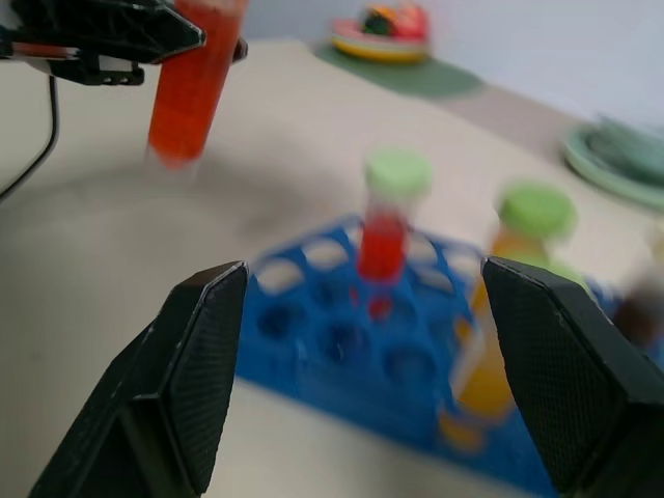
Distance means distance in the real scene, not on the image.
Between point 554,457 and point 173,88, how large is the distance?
0.646 feet

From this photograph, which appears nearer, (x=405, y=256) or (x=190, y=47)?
(x=190, y=47)

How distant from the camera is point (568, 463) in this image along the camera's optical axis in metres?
0.066

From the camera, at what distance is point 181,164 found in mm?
218

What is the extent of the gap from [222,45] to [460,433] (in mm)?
211

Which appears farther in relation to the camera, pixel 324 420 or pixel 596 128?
pixel 596 128

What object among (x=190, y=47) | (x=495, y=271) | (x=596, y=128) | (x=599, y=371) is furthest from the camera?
(x=596, y=128)

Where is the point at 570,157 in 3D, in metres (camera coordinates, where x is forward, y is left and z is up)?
(0.492, -0.290, 0.105)

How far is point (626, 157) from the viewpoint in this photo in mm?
463

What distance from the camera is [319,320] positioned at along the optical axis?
222mm

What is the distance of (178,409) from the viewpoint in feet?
0.199

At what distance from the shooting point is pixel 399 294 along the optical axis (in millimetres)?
240

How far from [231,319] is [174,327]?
21 mm

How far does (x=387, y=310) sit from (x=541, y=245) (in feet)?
0.294

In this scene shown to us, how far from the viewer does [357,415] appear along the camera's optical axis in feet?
0.712

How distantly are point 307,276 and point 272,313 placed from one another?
33 mm

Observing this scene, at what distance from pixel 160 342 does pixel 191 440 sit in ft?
0.054

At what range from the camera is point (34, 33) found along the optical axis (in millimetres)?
163

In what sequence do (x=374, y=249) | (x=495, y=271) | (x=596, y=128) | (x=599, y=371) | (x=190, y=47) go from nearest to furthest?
1. (x=599, y=371)
2. (x=495, y=271)
3. (x=190, y=47)
4. (x=374, y=249)
5. (x=596, y=128)

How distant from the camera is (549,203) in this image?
189mm

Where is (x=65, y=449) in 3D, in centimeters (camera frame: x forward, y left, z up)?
(5.4, 3.5, -2.8)

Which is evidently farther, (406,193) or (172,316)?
(406,193)

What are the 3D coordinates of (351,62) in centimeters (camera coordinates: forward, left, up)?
(75.4, -4.0, 33.4)
